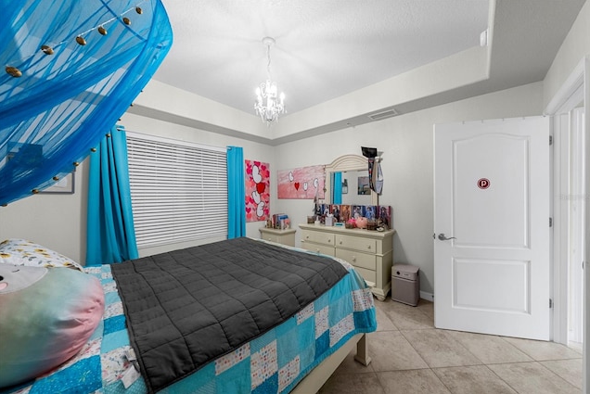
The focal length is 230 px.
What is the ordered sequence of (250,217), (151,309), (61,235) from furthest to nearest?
(250,217)
(61,235)
(151,309)

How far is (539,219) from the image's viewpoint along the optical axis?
1.99m

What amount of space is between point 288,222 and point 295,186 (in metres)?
0.66

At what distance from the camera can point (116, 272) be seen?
5.62 ft

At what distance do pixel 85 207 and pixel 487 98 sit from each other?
14.5 feet

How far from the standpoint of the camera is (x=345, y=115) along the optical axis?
10.2 ft

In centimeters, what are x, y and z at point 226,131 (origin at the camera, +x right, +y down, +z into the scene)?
(-104, -101, 351)

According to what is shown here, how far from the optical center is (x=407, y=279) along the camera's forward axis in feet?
8.92

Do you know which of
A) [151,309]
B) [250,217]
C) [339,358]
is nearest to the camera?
[151,309]

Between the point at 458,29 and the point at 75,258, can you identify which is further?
the point at 75,258

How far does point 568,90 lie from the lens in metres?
1.56

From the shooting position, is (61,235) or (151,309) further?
(61,235)

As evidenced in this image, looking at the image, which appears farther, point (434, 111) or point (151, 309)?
point (434, 111)

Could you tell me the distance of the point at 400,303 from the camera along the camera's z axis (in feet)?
9.09

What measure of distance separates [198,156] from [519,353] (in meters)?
4.04

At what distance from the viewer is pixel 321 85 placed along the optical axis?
2850mm

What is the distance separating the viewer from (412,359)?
6.07ft

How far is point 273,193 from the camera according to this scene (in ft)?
14.6

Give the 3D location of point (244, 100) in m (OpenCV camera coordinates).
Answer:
(-0.71, -1.34, 3.20)

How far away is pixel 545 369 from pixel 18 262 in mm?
3437

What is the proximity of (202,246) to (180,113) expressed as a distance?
5.53ft

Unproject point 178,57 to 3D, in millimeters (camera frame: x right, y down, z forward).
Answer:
(-1138, -1359, 2244)

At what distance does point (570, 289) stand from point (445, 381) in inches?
55.7
